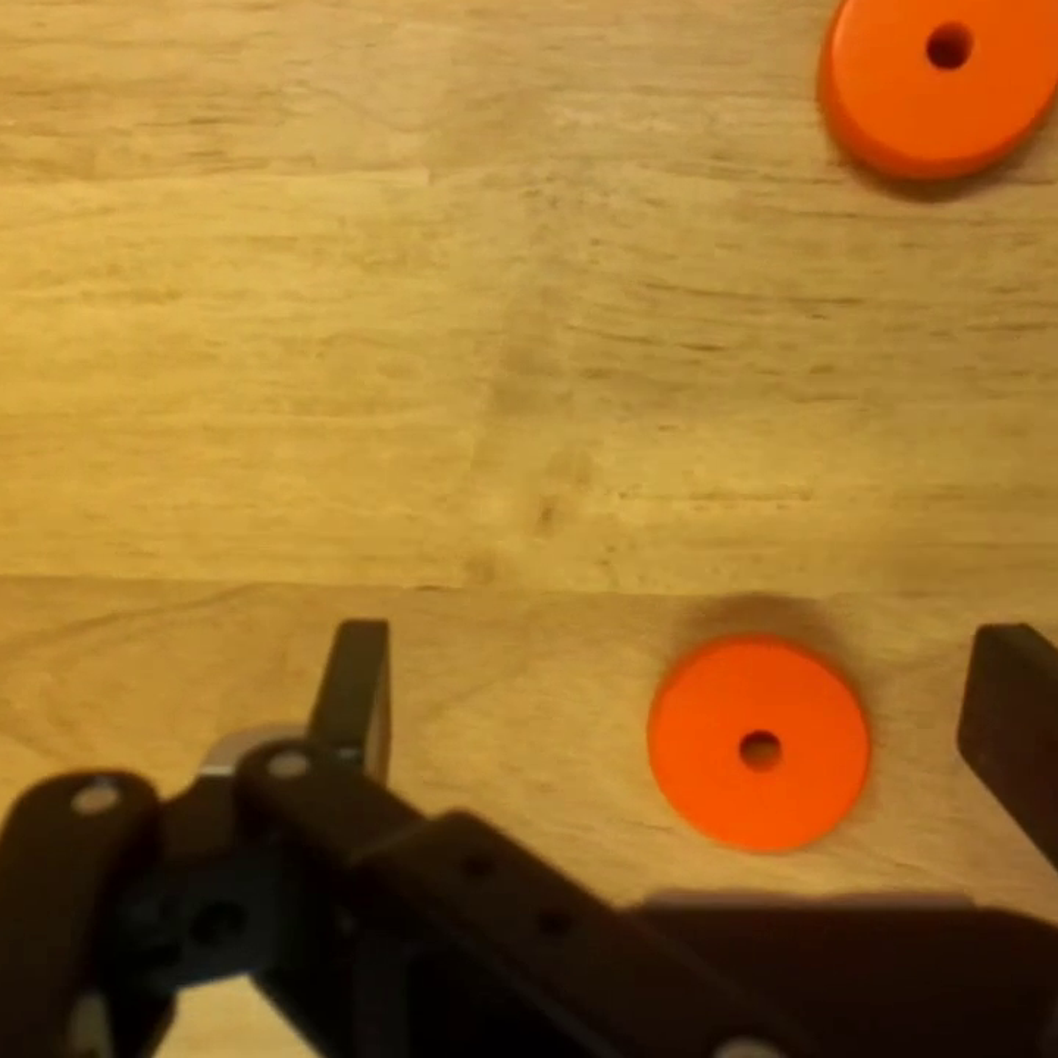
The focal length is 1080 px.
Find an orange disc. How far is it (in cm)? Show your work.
Location: (754, 725)
Opposite edges: (667, 676), (847, 811)
Size in the image = sqrt((847 - 667)**2 + (811 - 676)**2) = 225 px
Actual size ~ 3.7 cm
Depth = focal length * actual size / size in the image = 1080 * 3.7 / 225 = 17.8 cm
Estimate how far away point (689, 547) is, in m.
0.190
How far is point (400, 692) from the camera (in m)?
0.202
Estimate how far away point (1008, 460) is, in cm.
18.0
